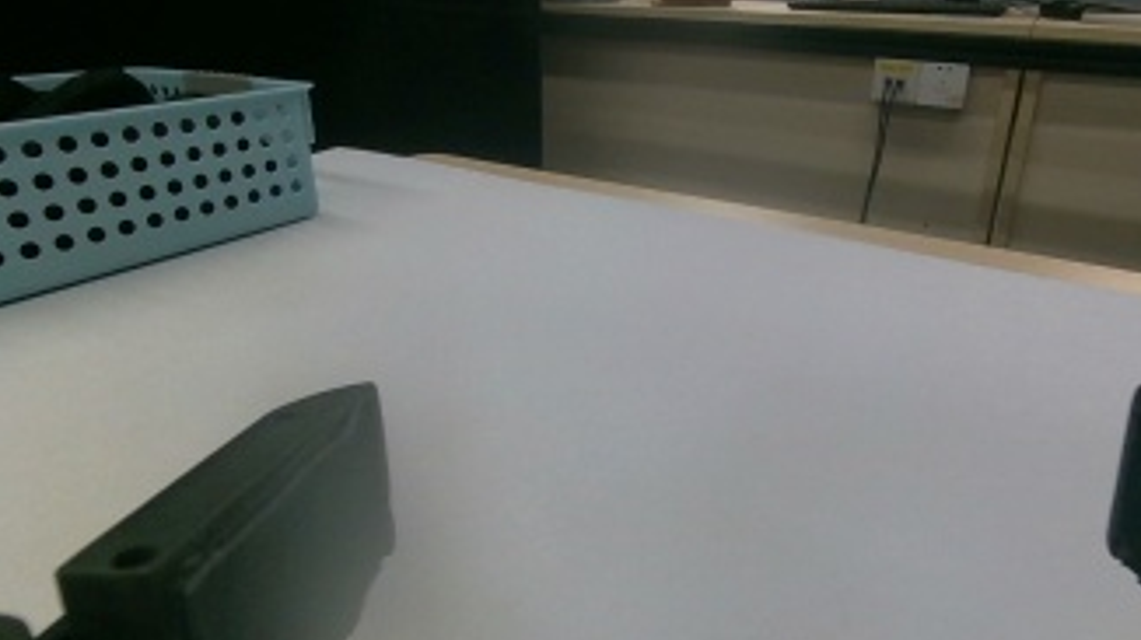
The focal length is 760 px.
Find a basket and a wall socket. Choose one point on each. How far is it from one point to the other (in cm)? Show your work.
Basket: at (92, 194), depth ≈ 38.5 cm
Wall socket: at (932, 82), depth ≈ 137.0 cm
Offset across the image ≈ 86.2 cm
Depth offset = 137.0 - 38.5 = 98.5 cm
Distance = √(offset across the image² + depth offset²) = √(86.2² + 98.5²) = 130.9 cm
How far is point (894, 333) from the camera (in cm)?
35.7
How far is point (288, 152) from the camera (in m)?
0.47
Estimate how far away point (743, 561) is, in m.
0.22
